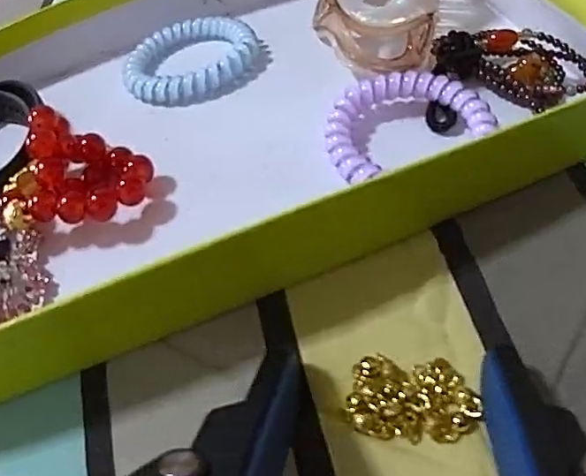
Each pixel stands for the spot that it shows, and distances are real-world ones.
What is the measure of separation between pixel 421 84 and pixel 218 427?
4.92 inches

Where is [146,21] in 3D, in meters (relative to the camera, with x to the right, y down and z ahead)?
(-0.067, -0.093, 0.219)

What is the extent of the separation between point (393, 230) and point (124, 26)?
155 mm

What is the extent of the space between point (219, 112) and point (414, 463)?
5.20 inches

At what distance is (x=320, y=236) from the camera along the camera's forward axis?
129mm

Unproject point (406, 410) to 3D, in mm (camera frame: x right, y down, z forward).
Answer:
(25, 40, 118)

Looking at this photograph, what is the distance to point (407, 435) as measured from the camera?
115mm

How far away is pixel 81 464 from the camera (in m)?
0.121

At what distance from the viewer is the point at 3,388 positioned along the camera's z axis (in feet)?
0.416

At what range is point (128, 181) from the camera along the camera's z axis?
155 mm

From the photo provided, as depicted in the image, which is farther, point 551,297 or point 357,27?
point 357,27

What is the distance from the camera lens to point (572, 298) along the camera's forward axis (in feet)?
0.427

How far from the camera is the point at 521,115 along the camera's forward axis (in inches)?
6.72

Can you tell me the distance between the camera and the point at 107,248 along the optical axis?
6.17 inches

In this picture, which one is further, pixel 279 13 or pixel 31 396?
pixel 279 13

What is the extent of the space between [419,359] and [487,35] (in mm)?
122

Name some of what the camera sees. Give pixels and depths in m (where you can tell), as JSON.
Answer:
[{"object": "red bead bracelet", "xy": [91, 171]}, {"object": "blue coil tie", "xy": [193, 61]}, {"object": "green tray", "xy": [237, 251], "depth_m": 0.121}, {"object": "gold chain", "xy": [415, 398]}, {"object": "purple coil tie", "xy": [405, 123]}]

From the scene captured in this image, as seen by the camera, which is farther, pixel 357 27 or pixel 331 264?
pixel 357 27
